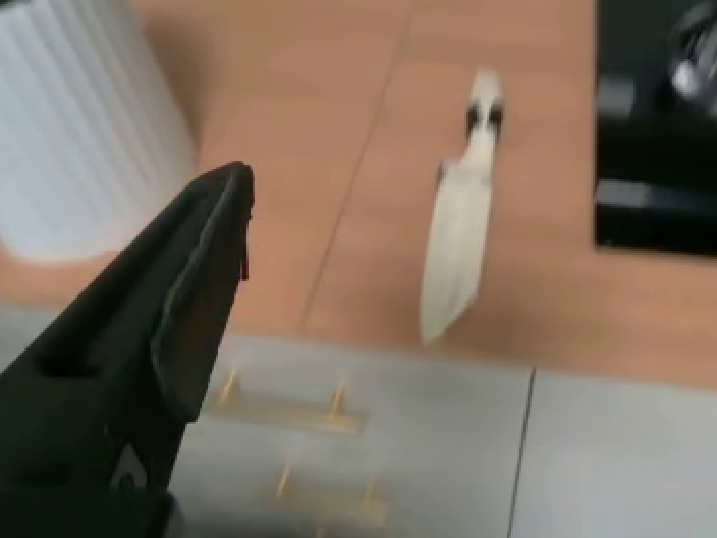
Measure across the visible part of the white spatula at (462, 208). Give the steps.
Physical span: about 4.0 cm
Endpoints: (435, 204), (488, 212)
Span in pixels = sqrt((488 - 435)^2 + (212 - 204)^2) = 54 px
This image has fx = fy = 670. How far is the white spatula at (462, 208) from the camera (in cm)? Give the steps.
Depth = focal length * physical span / span in pixels = 670 * 4.0 / 54 = 49.6 cm
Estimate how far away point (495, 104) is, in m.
0.57
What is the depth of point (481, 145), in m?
0.54
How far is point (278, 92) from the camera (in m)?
0.61
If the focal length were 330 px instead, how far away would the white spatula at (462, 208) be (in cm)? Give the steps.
Depth = focal length * physical span / span in pixels = 330 * 4.0 / 54 = 24.4 cm
